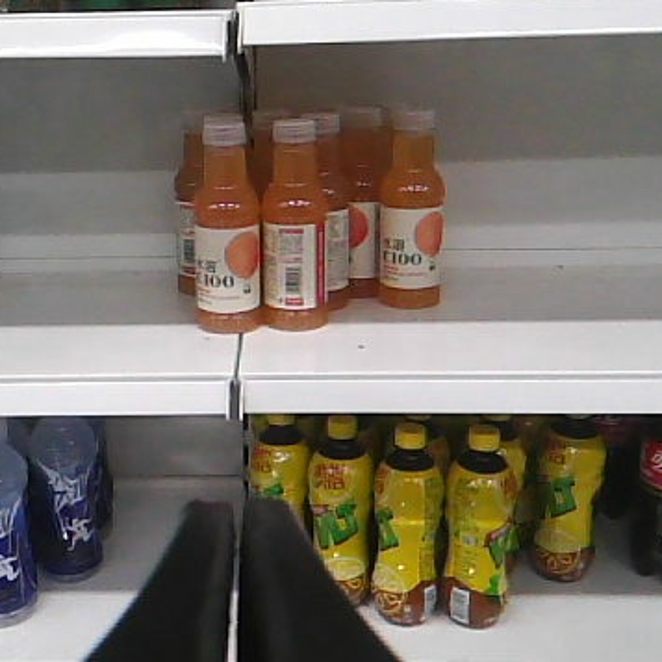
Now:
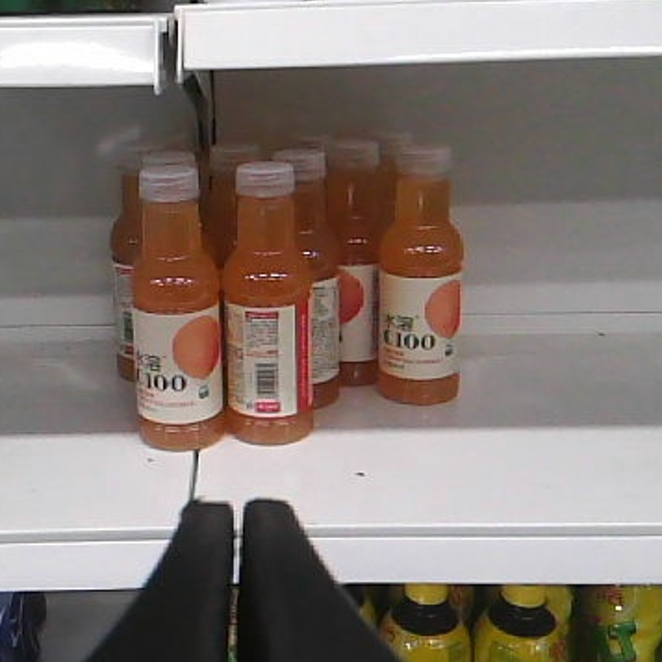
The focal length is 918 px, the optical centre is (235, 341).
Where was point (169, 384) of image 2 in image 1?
[221, 282]
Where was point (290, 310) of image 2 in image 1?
[311, 228]
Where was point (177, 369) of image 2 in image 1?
[227, 271]
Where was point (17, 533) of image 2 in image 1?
[116, 376]
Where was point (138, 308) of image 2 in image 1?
[200, 226]
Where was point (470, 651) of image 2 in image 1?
[442, 487]
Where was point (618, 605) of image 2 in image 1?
[561, 463]
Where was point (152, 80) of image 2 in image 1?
[219, 52]
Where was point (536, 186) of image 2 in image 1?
[508, 147]
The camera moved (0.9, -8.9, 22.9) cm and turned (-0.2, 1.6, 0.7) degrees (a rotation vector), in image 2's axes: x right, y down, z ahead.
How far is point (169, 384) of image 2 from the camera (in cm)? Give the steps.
In image 1: (221, 282)
Lens distortion: small
Without the rotation = (221, 282) rotated by (0.2, -1.6, -0.7) degrees = (195, 279)
Disparity in y = 279 - 384 = -105 px
Pixels from centre = 279 - 341 = -62 px
Depth = (focal length × move down - pixels from centre × move ahead) / disparity = (918 × (-8.9) - (-62) × 22.9) / (-105) = (-8170.2 - (-1419.8)) / (-105) = -6750.4 / (-105) = 64.3 cm
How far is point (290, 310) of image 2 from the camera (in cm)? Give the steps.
In image 1: (311, 228)
Lens distortion: small
Without the rotation = (311, 228) rotated by (0.2, -1.6, -0.7) degrees = (284, 224)
Disparity in y = 224 - 310 = -86 px
Pixels from centre = 224 - 341 = -117 px
Depth = (focal length × move down - pixels from centre × move ahead) / disparity = (918 × (-8.9) - (-117) × 22.9) / (-86) = (-8170.2 - (-2679.3)) / (-86) = -5490.9 / (-86) = 63.8 cm
